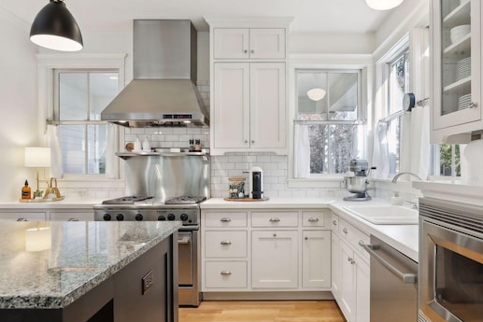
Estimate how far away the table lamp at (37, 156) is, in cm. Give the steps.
Edges: (24, 157), (50, 157)
Actual size: about 28.8 cm
Apparent size = 50 - 24 = 26 px
Focal length: about 310 px
Distance = focal length * actual size / apparent size = 310 * 28.8 / 26 = 343.4 cm
